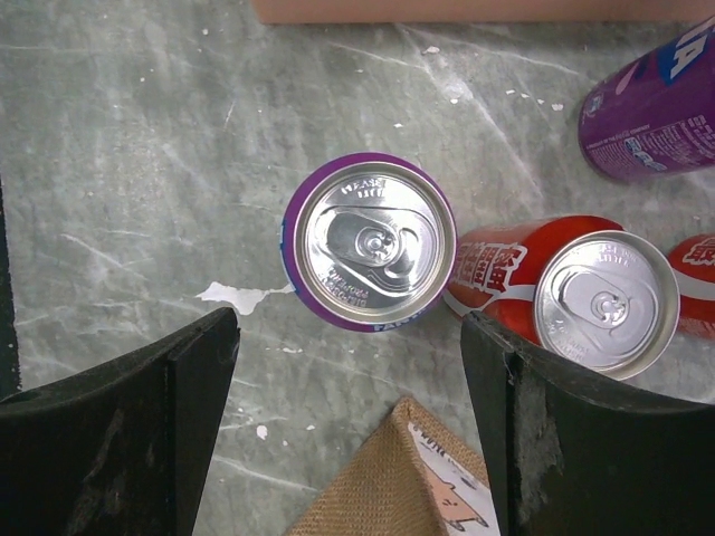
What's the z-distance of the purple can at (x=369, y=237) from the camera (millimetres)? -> approximately 146 millimetres
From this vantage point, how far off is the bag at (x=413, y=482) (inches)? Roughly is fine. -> approximately 8 inches
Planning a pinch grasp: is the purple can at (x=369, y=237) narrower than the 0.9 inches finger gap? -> nope
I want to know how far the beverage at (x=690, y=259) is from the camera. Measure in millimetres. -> approximately 248 millimetres
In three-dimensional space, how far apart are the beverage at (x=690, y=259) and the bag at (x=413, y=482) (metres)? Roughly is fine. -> approximately 0.20 metres
